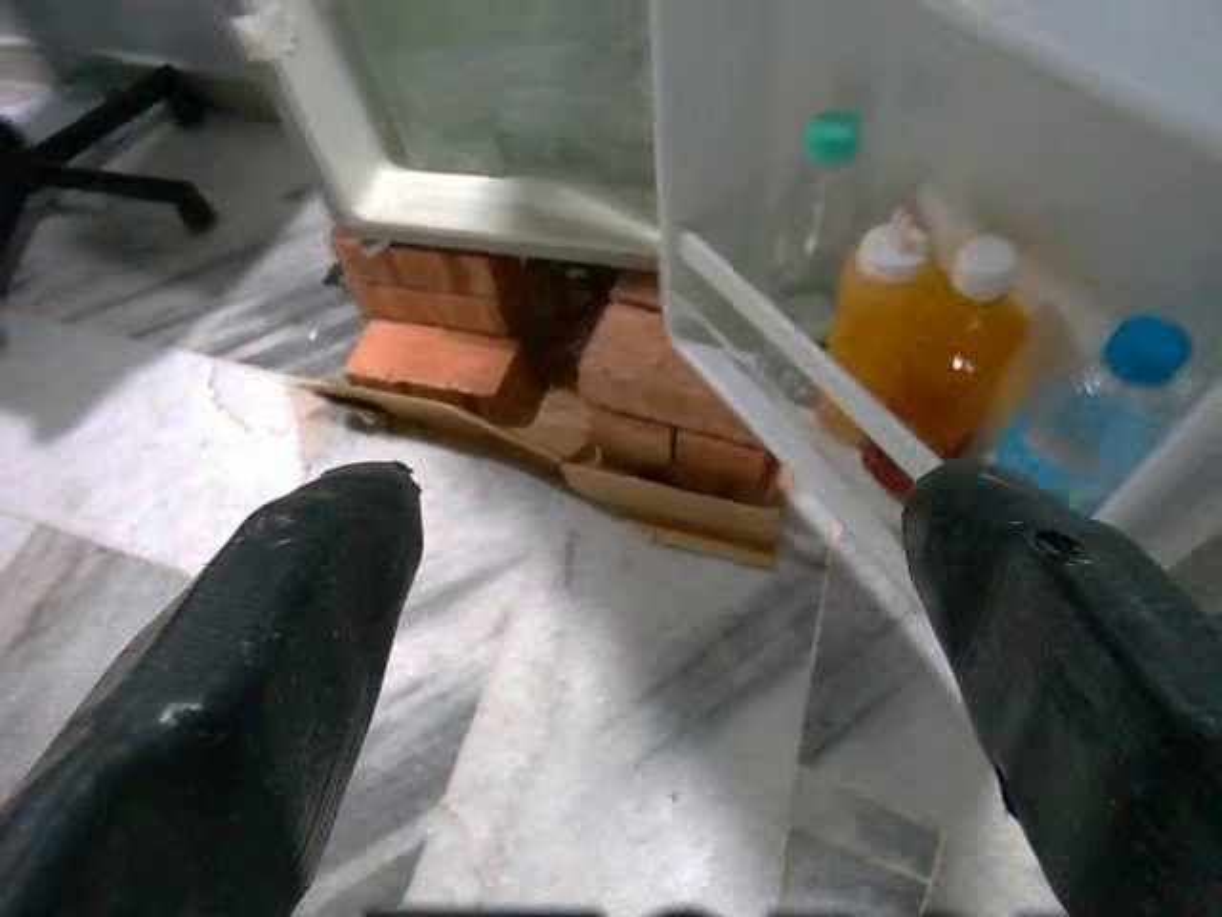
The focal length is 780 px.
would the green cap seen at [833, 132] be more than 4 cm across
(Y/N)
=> N
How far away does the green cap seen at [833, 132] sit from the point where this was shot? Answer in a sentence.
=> The green cap seen at [833, 132] appears at a camera distance of 43.2 cm.
